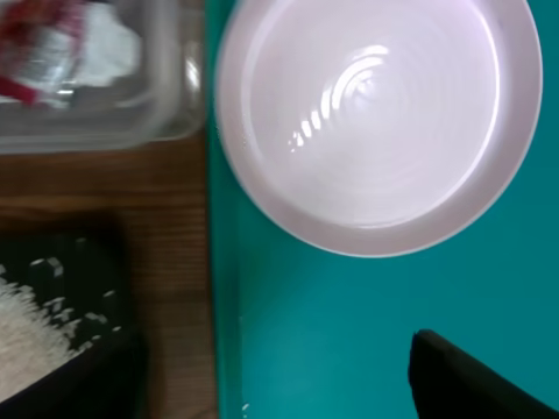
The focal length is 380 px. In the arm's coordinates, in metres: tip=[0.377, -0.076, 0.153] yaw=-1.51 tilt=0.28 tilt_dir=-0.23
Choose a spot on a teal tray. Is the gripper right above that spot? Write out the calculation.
Teal tray: pixel (531, 290)
Spot straight below the gripper: (260, 219)
Offset right in the picture ≈ 0.196 m
Offset up in the picture ≈ -0.054 m
Picture right, in the arm's axes = (cos(yaw), sin(yaw)) = (cos(-1.51), sin(-1.51)) = (0.061, -0.998)
Picture up, in the arm's axes = (-sin(yaw), cos(yaw)) = (0.998, 0.061)
Move = offset right × picture right + offset up × picture up = 0.196 × (0.061, -0.998) + (-0.054) × (0.998, 0.061) = (-0.042, -0.199) m
Target = tip + move = (0.377, -0.076) + (-0.042, -0.199) = (0.335, -0.275) m
Length of the move = √((-0.042)² + (-0.199)²) = 0.203 m
Lined up (within 0.02 m)? 0.203 ≥ 0.02, so no
